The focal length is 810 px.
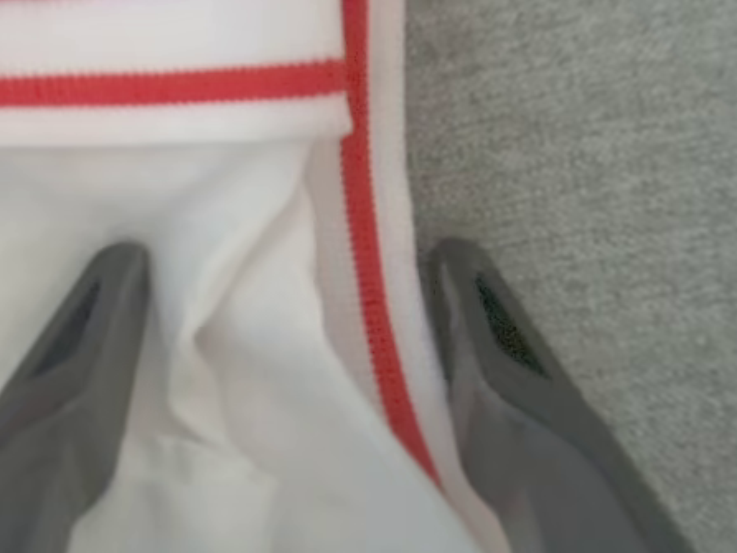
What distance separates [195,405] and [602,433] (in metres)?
0.046

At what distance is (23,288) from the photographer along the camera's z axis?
9.7cm

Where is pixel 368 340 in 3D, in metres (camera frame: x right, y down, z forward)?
(0.000, 0.007, 0.096)

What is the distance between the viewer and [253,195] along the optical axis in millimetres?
92

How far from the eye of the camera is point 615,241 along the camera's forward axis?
0.310 feet

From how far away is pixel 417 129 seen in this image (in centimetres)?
9.4

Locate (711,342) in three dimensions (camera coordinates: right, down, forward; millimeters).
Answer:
(39, 7, 95)

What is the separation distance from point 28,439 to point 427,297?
0.153 feet

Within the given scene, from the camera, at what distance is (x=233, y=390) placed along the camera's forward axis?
95 mm

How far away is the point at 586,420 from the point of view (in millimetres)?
80

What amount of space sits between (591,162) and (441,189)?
0.017 m

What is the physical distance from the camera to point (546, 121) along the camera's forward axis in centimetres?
9.4

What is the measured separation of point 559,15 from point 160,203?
51 mm

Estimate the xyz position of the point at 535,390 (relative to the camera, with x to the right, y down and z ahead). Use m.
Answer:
(0.017, 0.011, 0.083)

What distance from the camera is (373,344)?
9.6 cm

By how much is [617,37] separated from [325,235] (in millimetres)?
41

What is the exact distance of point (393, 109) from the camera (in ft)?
0.303
